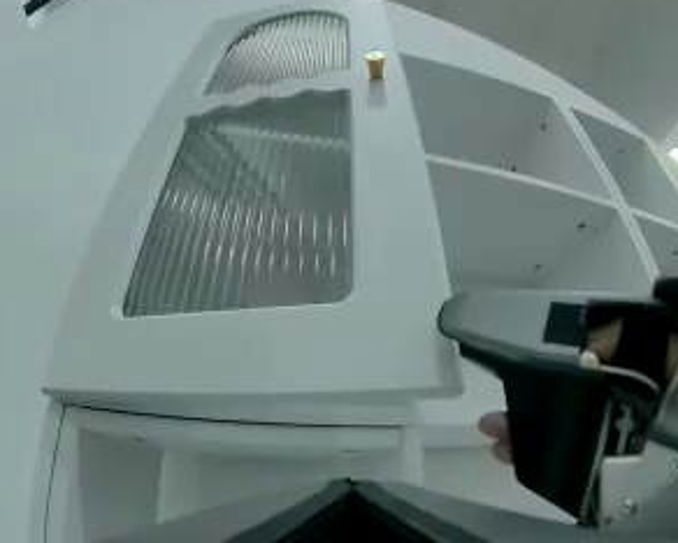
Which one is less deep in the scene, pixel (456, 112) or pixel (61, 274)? That would be pixel (61, 274).
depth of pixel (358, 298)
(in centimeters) The depth is 21.3 cm.
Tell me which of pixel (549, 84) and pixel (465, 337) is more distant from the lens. Pixel (549, 84) is more distant.
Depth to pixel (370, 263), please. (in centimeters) Its depth is about 22.5 cm.
